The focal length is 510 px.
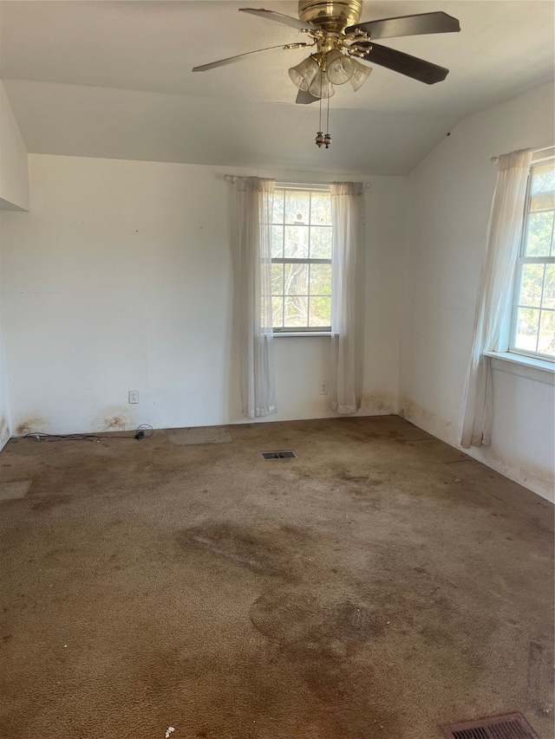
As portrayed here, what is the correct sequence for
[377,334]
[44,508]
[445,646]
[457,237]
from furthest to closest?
[377,334] > [457,237] > [44,508] > [445,646]

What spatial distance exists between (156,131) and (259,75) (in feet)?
3.70

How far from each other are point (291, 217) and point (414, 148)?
1226 millimetres

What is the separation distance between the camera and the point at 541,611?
88.7 inches

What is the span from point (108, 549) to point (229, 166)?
3.38m

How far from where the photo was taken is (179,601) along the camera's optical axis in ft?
7.50

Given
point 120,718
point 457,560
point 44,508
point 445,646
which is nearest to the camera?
point 120,718

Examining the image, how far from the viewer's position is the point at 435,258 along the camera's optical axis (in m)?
4.56

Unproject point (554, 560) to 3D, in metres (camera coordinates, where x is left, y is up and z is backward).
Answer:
(-1.45, -1.00, -2.65)

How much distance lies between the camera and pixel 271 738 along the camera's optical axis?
64.1 inches

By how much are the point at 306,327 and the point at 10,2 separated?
129 inches

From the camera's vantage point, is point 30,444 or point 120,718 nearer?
point 120,718

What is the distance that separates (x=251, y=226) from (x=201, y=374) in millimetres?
1429

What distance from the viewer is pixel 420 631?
6.97ft

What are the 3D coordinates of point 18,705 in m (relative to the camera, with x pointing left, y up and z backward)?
(0.88, -1.14, -1.73)

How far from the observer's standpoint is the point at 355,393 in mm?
5000

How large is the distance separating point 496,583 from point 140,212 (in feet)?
12.7

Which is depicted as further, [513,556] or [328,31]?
[513,556]

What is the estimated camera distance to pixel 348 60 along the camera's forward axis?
6.82 feet

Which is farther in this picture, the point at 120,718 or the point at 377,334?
the point at 377,334

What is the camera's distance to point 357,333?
4.93 metres

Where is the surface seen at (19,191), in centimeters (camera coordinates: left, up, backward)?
(198, 137, -389)

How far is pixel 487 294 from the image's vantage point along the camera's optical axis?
3.62 metres
